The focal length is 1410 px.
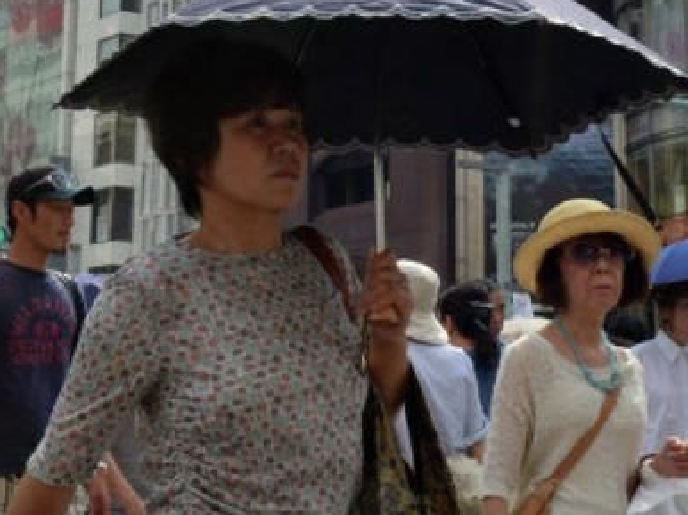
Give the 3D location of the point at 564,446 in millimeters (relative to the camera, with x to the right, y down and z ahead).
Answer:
(561, 482, 3599)

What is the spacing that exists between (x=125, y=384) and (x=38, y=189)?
2.31 meters

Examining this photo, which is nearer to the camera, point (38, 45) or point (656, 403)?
point (656, 403)

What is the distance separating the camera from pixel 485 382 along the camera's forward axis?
714 centimetres

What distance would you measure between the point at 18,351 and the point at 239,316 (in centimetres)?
219

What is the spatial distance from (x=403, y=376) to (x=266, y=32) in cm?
85

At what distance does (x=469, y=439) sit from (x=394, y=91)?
3.02 meters

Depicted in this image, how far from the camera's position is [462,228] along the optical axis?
134 feet

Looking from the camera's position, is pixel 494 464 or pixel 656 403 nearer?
pixel 494 464

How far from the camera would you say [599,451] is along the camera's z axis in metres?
3.61

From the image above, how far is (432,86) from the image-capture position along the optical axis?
3256mm

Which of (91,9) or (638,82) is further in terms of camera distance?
(91,9)

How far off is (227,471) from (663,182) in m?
35.0

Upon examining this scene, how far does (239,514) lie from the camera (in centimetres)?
212

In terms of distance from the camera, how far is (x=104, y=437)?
220cm

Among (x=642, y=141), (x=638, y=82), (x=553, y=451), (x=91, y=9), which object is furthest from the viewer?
(x=91, y=9)

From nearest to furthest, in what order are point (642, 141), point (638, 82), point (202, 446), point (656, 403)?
point (202, 446), point (638, 82), point (656, 403), point (642, 141)

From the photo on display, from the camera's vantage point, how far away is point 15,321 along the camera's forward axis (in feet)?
14.0

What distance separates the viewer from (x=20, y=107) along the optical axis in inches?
2738

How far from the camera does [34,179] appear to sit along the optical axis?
174 inches

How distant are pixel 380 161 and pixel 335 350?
2.41ft

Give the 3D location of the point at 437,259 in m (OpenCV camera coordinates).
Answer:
(2.72, 0.05, 41.07)

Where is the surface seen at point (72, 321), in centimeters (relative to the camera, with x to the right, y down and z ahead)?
(-85, 20, 439)
